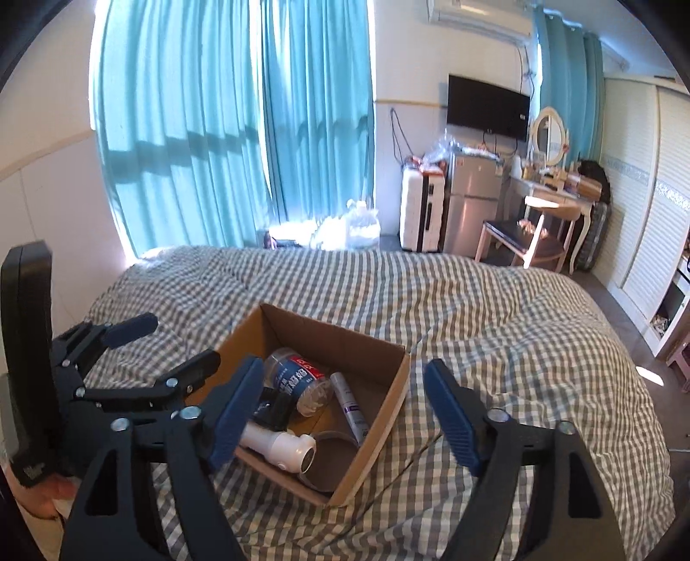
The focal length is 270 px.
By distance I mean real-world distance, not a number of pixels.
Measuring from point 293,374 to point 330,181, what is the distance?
2.137m

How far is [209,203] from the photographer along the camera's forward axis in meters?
1.353

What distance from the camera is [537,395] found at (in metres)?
0.280

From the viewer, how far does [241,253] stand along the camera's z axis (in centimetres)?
69.5

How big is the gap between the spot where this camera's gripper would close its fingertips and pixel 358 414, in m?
0.224

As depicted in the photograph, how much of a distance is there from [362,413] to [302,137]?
221.4cm

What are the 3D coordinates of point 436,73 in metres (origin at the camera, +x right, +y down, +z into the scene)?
(0.709, -1.676, 1.455)

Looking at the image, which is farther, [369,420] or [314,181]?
[314,181]

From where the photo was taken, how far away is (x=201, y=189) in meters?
1.253

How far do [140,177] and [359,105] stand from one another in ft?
5.650

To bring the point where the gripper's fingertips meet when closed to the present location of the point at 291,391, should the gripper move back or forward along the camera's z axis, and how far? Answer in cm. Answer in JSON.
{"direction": "forward", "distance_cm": 18.4}

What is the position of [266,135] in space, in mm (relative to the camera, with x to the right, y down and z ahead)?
(-659, -1292, 1893)

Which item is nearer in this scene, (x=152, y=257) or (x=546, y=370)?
(x=546, y=370)

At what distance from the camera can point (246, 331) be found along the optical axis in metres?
0.350

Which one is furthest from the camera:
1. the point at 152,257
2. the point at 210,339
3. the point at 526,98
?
the point at 526,98

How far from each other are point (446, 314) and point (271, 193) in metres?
2.122

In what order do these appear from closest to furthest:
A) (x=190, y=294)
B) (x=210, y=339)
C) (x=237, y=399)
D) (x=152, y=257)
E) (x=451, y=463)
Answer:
(x=237, y=399) < (x=451, y=463) < (x=210, y=339) < (x=190, y=294) < (x=152, y=257)

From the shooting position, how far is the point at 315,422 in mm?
328

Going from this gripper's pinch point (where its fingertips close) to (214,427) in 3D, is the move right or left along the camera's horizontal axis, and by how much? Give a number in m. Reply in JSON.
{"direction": "left", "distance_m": 0.044}

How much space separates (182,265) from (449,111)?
2027 millimetres

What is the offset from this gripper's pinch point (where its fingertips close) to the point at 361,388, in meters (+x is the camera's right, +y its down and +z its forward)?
(0.022, 0.103, 0.229)

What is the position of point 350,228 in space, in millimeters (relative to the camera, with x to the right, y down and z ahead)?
(38, -390, 1676)

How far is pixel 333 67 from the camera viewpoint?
1.592 meters

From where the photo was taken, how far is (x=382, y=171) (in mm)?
2026

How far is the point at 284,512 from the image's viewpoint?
9.32 inches

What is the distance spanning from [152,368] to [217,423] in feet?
1.263
